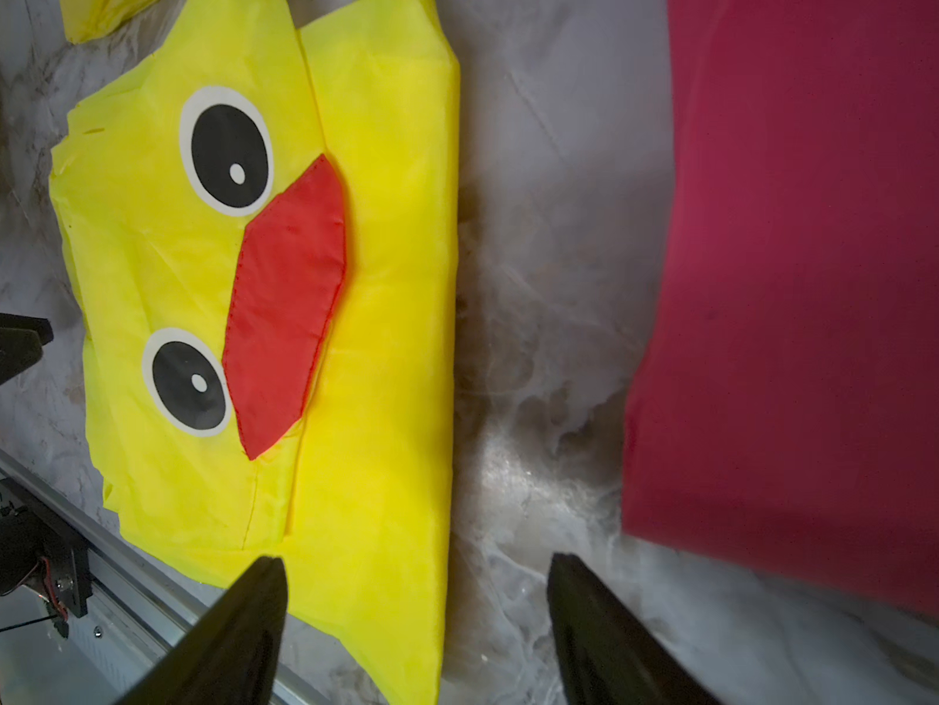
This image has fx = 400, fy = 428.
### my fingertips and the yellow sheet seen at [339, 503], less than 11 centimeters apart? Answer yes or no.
Yes

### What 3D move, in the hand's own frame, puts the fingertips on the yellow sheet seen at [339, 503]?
Left by 3.3 centimeters, down by 3.2 centimeters, forward by 5.2 centimeters

